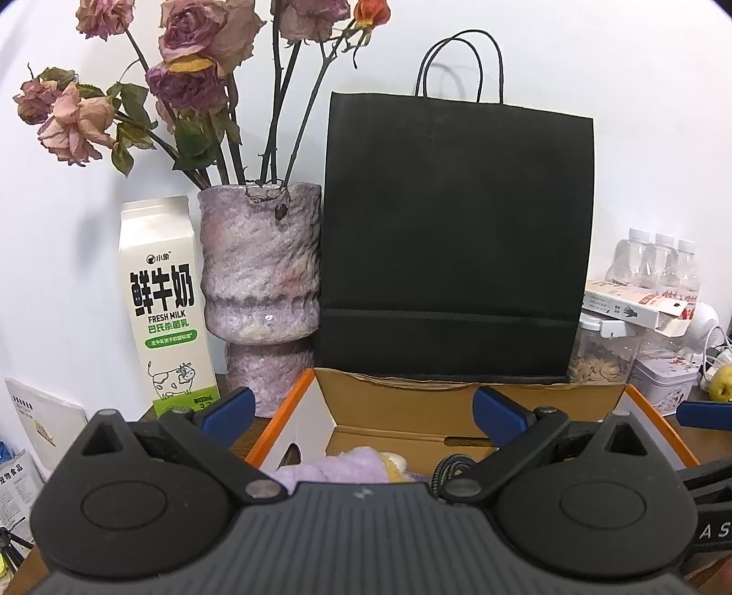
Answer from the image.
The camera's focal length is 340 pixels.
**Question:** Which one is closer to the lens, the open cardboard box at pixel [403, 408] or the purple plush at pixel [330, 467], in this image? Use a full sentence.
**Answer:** Between the open cardboard box at pixel [403, 408] and the purple plush at pixel [330, 467], the one closer to the camera is the purple plush.

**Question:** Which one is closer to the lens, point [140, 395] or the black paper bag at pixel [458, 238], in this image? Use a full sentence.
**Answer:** Between point [140, 395] and the black paper bag at pixel [458, 238], the one closer to the camera is the black paper bag at pixel [458, 238].

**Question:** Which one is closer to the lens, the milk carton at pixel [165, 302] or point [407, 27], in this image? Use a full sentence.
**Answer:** Between the milk carton at pixel [165, 302] and point [407, 27], the one closer to the camera is the milk carton at pixel [165, 302].

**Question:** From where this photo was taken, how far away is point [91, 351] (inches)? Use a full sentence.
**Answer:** Looking through the camera, point [91, 351] is about 18.6 in away.

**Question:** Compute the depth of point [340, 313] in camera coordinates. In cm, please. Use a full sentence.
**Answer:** Measured from the camera, point [340, 313] is 31.0 cm away.

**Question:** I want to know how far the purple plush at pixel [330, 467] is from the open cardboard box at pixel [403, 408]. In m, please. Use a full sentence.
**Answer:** Going straight from the purple plush at pixel [330, 467] to the open cardboard box at pixel [403, 408] covers 0.169 m.

